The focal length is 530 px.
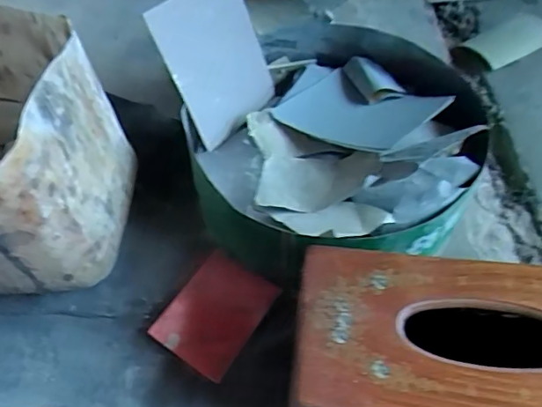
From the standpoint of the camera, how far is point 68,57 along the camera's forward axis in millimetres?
398

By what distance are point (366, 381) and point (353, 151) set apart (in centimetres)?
21.1

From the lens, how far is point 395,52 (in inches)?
21.75

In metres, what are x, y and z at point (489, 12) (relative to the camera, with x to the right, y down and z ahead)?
(0.298, -0.259, 0.716)

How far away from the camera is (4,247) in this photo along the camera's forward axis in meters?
0.38

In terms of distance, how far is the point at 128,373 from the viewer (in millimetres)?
441

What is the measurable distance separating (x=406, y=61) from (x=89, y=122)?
328 mm

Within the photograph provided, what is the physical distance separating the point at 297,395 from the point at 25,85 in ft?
1.25

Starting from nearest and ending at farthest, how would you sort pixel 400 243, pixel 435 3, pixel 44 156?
pixel 44 156 → pixel 400 243 → pixel 435 3

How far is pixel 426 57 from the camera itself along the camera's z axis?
21.48 inches

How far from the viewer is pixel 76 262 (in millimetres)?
428

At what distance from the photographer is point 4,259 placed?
0.40 metres

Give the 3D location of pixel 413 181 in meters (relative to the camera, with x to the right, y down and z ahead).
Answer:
(0.113, -0.017, 0.415)

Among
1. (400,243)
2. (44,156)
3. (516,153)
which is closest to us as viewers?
(44,156)

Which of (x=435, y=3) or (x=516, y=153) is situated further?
(x=435, y=3)

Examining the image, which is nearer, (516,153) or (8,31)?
(8,31)

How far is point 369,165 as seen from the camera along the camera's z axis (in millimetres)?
459

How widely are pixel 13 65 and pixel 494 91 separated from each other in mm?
531

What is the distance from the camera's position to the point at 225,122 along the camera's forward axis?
53.4 cm

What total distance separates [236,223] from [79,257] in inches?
5.19

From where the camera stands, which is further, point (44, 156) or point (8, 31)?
point (8, 31)

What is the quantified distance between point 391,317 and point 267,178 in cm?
17.6

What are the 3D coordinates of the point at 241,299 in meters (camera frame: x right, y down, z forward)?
(-0.026, 0.085, 0.471)
